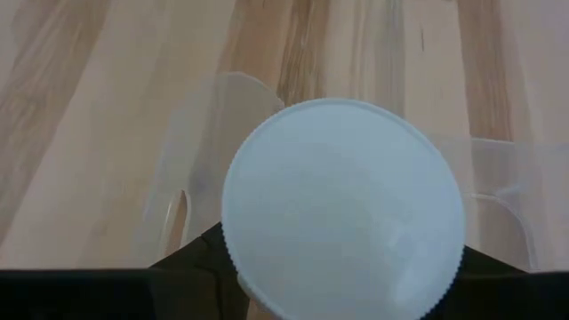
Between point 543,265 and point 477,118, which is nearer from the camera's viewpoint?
point 543,265

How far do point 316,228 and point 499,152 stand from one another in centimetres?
18.4

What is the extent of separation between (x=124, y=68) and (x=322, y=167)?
186 millimetres

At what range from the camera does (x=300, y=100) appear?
0.19m

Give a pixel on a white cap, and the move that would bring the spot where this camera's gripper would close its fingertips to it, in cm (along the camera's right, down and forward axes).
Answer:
[342,204], offset (0.1, -1.0, -5.0)

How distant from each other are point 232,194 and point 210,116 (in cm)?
13.3

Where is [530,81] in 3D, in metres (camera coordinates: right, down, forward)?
(0.177, -0.058, 0.206)

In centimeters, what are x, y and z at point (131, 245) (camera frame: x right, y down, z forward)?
(-8.3, 4.6, 15.5)

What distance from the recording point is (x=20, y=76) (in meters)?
0.19

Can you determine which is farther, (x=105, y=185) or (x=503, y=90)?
(x=503, y=90)

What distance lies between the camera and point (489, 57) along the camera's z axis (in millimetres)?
212

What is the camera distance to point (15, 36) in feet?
0.65

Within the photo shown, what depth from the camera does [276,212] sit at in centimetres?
5.9

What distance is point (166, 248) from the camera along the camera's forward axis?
155 mm

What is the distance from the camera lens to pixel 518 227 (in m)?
0.17

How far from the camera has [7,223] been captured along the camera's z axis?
155mm

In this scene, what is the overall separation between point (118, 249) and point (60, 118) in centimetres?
9.3

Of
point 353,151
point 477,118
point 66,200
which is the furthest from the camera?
point 477,118
